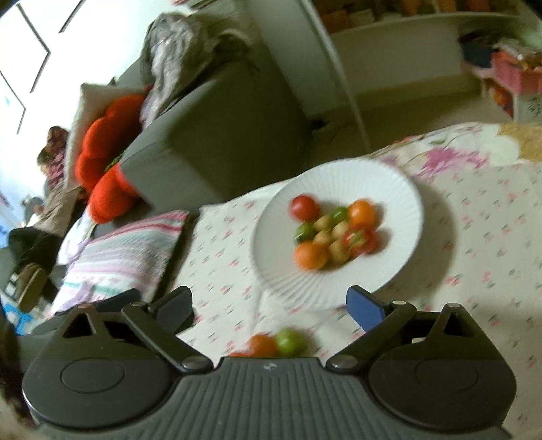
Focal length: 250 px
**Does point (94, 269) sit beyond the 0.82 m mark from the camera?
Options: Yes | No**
No

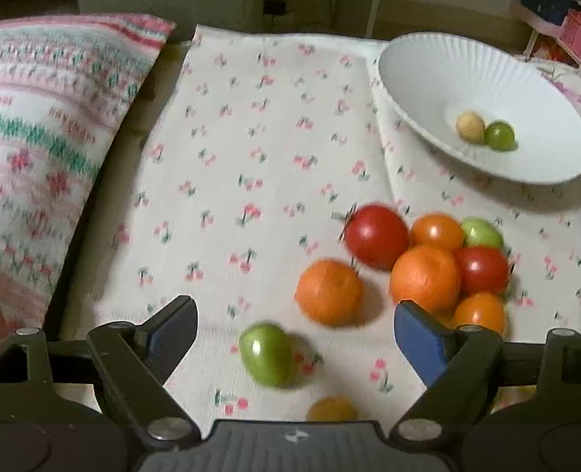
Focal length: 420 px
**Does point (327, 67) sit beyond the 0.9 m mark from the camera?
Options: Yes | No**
No

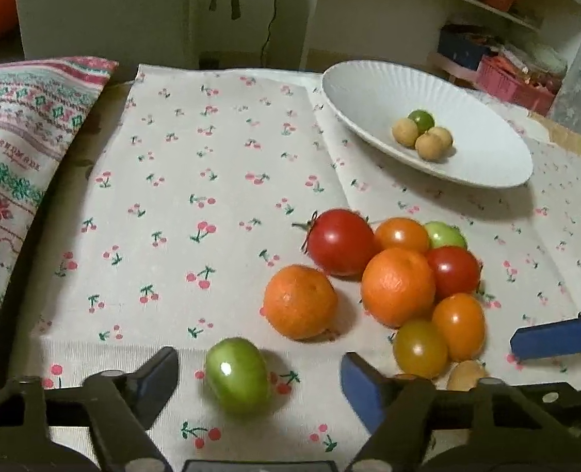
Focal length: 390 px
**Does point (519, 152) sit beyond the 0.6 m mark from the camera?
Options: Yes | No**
No

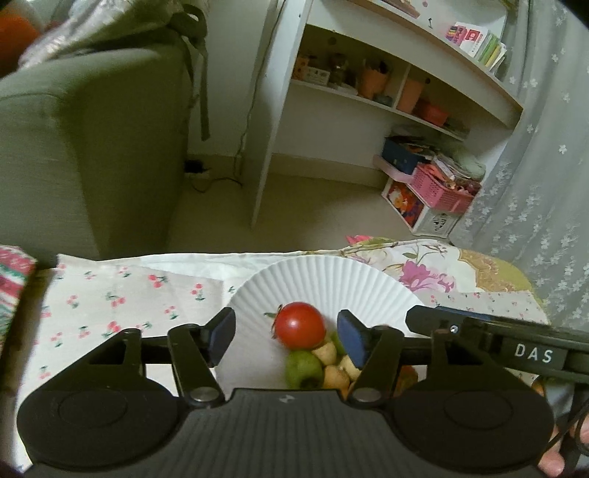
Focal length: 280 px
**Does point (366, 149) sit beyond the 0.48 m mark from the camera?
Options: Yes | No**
Yes

